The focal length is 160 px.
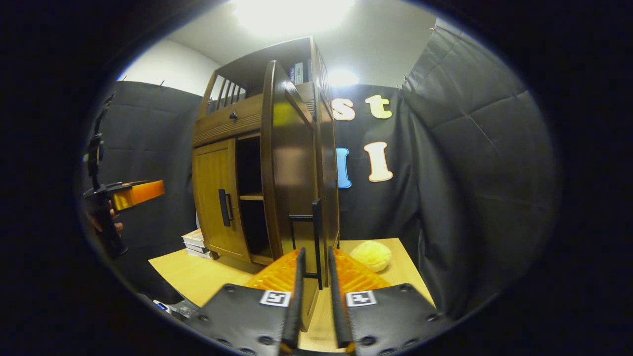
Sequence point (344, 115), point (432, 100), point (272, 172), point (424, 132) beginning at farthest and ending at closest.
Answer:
point (344, 115)
point (424, 132)
point (432, 100)
point (272, 172)

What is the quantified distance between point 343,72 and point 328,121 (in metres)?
1.203

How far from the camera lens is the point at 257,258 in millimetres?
485

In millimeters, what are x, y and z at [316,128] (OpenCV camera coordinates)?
(-4, -158, 397)

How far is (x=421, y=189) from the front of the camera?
32.80 inches

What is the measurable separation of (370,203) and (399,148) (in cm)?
50.1

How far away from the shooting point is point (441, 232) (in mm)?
627

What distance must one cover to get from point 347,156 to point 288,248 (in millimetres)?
979

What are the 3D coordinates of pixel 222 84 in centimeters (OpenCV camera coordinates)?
(-55.5, -64.1, 63.1)

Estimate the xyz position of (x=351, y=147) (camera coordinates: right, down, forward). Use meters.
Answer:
(0.232, -0.270, 1.071)

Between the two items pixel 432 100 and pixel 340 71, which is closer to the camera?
pixel 432 100

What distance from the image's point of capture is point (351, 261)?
110mm

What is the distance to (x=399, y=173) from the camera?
1.015m

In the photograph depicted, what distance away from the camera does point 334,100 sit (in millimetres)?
1100

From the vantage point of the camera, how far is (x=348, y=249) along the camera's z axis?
723 mm

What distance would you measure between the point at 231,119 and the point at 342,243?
83.8cm

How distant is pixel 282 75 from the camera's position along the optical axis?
0.509ft

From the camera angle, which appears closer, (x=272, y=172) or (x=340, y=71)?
(x=272, y=172)

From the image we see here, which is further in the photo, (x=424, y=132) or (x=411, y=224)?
(x=411, y=224)

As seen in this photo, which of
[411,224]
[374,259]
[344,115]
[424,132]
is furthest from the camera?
[344,115]

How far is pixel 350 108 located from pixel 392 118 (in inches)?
13.65

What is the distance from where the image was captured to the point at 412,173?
98.9 cm

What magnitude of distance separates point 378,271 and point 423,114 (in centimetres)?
102.3
